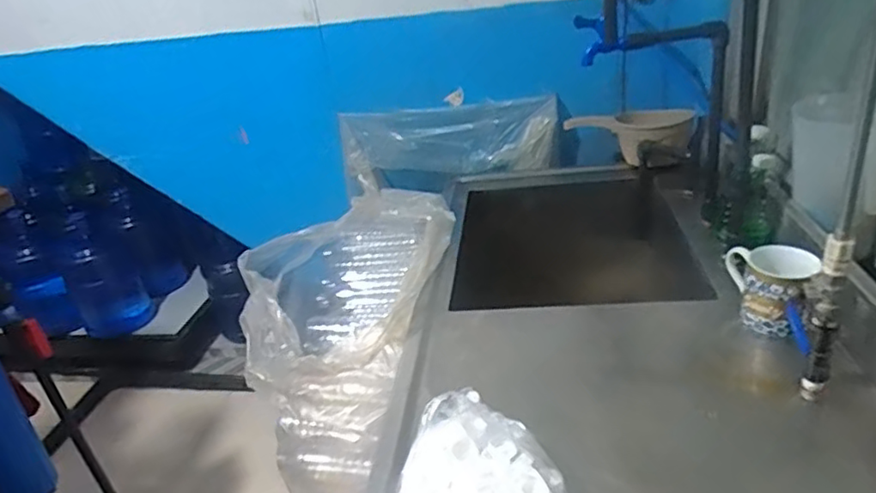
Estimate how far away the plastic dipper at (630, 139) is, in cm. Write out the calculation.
Edge pixels: (563, 127), (695, 122)
Actual span ≈ 30.8 cm
Span in pixels = √((695 - 563)² + (127 - 122)²) = 132 px
Focal length ≈ 610 px
Depth = focal length · actual span / span in pixels = 610 · 30.8 / 132 = 142.3 cm
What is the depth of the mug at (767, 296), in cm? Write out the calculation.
Edge pixels: (724, 264), (821, 264)
Actual span ≈ 13.8 cm
Span in pixels = 821 - 724 = 97 px
Depth = focal length · actual span / span in pixels = 610 · 13.8 / 97 = 86.8 cm
